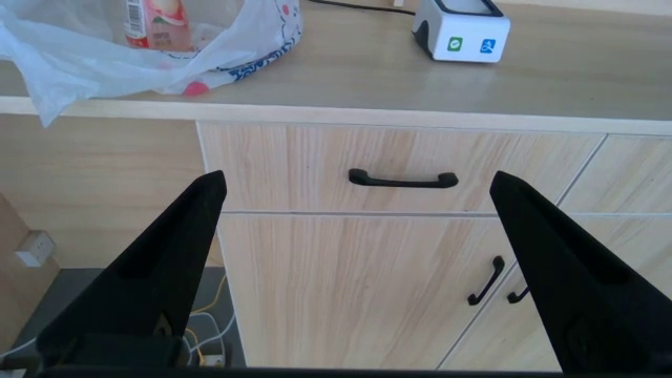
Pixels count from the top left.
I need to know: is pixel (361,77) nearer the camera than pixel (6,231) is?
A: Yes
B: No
A
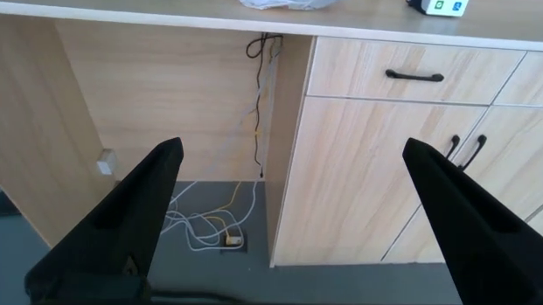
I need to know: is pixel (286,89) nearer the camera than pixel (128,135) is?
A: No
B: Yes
B
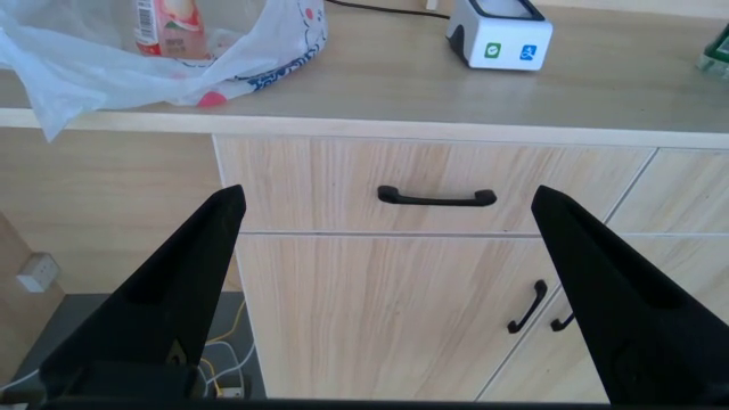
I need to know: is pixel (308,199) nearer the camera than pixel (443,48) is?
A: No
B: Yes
B
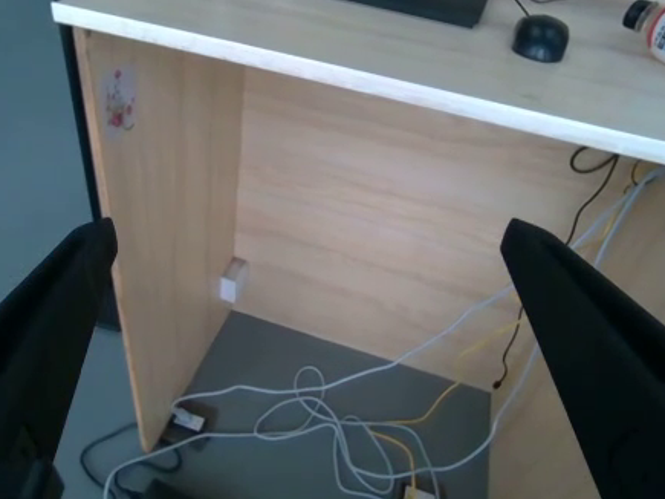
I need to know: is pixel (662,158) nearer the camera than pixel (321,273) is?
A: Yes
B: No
A
